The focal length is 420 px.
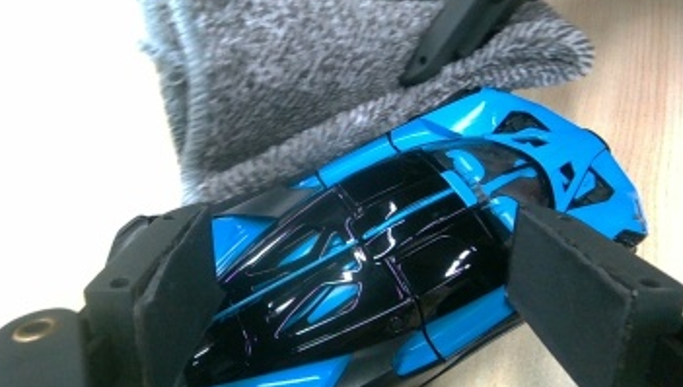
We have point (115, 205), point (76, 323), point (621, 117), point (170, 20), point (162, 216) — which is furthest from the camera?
point (621, 117)

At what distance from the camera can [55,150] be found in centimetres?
15.7

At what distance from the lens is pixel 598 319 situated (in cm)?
6.7

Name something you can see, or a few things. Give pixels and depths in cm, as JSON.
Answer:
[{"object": "toy car", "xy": [376, 284], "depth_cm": 8.7}]

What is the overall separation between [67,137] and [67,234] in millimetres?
45

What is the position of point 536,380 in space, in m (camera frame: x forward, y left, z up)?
(0.117, -0.053, -0.051)

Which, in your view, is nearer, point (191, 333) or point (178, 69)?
point (191, 333)

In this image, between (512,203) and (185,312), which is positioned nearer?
(185,312)

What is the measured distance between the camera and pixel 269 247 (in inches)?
3.64

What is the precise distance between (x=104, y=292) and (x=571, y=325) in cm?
7.6

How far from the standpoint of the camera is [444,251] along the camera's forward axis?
9.1 cm

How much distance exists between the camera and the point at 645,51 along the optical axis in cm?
18.3

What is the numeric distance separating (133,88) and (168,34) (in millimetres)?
83

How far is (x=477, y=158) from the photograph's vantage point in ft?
0.356

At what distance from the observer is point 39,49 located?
0.187 metres

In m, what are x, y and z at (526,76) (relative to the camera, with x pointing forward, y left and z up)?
(0.147, -0.063, 0.040)

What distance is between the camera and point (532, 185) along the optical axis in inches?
4.18
